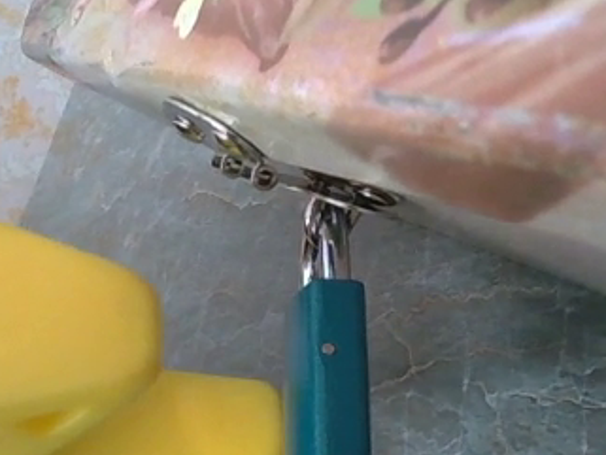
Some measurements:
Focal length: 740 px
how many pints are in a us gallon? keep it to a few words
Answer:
8 pints
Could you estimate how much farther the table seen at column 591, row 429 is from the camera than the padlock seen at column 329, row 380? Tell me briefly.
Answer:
2.7 centimeters behind.
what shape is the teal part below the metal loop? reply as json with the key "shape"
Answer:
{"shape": "rectangular"}
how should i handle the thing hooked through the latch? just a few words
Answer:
grip the body, don't yank the latch
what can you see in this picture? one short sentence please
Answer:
a patterned box with a metal latch, a teal padlock-like object hooked on it, and something smooth and yellow, over a grey marbled surface.
